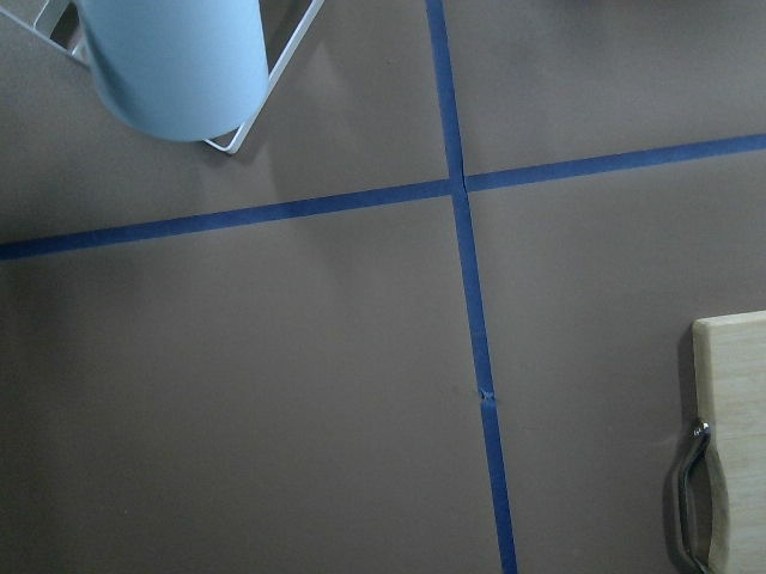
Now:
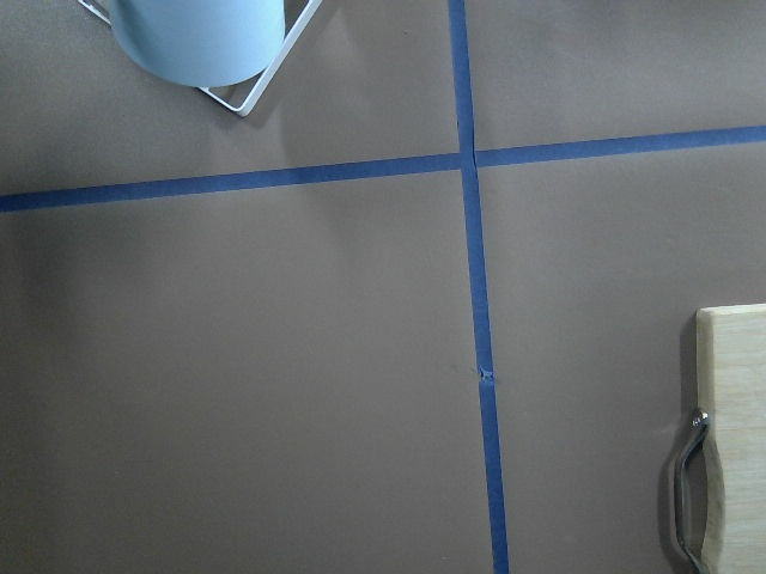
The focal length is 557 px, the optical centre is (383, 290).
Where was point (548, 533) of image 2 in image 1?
[556, 549]
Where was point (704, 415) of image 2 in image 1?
[704, 425]
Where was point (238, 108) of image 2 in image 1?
[226, 147]
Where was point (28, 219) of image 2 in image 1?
[23, 267]
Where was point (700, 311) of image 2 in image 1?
[696, 323]
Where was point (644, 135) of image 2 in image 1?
[632, 151]
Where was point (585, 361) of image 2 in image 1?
[585, 378]
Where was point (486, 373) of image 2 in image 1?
[487, 394]
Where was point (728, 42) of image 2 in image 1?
[711, 53]
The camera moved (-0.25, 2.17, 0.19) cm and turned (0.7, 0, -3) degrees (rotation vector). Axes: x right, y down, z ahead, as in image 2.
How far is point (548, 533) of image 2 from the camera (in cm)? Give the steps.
In image 1: (556, 549)
Lens distortion: small
With the camera's turn undone = (556, 549) rotated by (-0.7, 0, 3) degrees = (543, 566)
Parallax in y = 566 − 533 = 33 px
Pixels from centre = 566 − 290 = 276 px
Depth = (focal length × move down − pixels from centre × move ahead) / parallax = (557 × 2.17 − 276 × 0.19) / 33 = (1208.69 − 52.44) / 33 = 1156.25 / 33 = 35.0 cm
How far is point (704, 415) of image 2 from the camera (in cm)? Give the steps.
In image 1: (704, 425)
Lens distortion: small
With the camera's turn undone = (704, 425) rotated by (-0.7, 0, 3) degrees = (697, 449)
Parallax in y = 449 − 415 = 34 px
Pixels from centre = 449 − 290 = 159 px
Depth = (focal length × move down − pixels from centre × move ahead) / parallax = (557 × 2.17 − 159 × 0.19) / 34 = (1208.69 − 30.21) / 34 = 1178.48 / 34 = 34.7 cm
